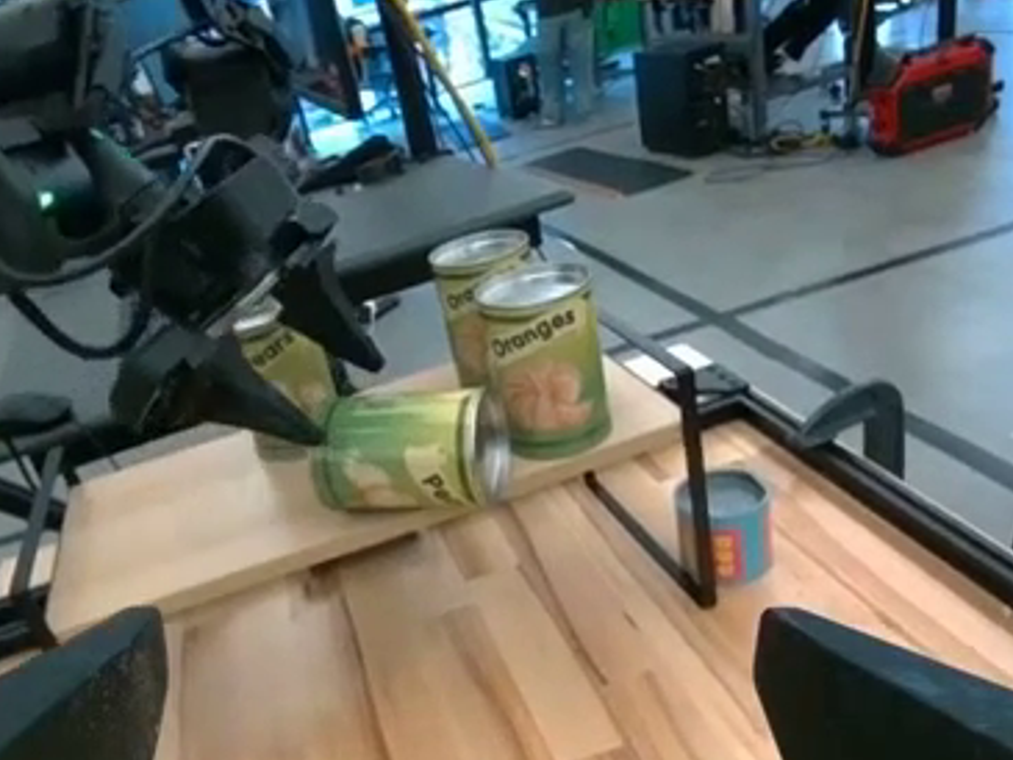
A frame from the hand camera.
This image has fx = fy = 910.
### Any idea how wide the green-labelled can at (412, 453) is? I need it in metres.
0.062 metres wide.

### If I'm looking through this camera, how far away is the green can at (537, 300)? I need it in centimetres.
It's about 50.0 centimetres away.

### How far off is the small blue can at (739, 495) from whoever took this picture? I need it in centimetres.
That's 61.6 centimetres.

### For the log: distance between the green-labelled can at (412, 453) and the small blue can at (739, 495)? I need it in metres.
It's about 0.261 metres.

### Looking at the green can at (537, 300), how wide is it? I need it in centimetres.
6.5 centimetres or so.

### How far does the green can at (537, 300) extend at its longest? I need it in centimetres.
Around 11.3 centimetres long.

